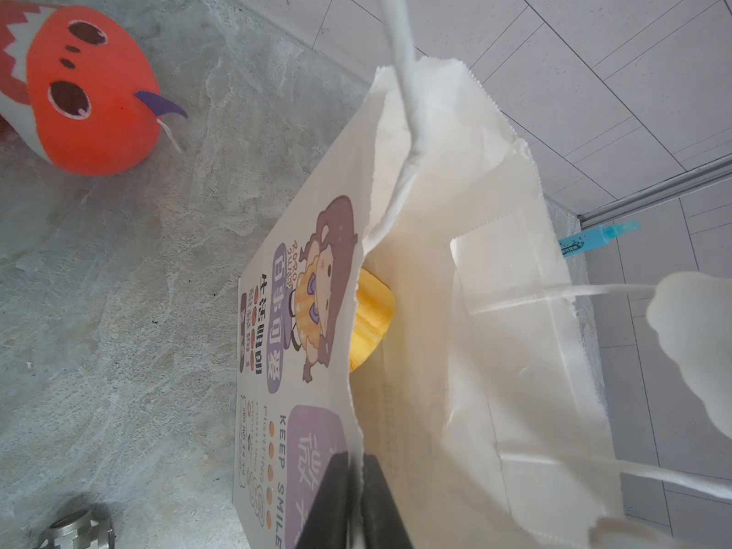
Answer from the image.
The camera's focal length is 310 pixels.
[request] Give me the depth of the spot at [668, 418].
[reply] ~0.657 m
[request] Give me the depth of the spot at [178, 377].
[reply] ~0.281 m
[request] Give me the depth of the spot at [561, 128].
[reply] ~0.629 m
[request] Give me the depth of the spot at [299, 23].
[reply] ~0.499 m
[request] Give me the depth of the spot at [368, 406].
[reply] ~0.272 m
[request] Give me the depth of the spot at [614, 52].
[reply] ~0.510 m
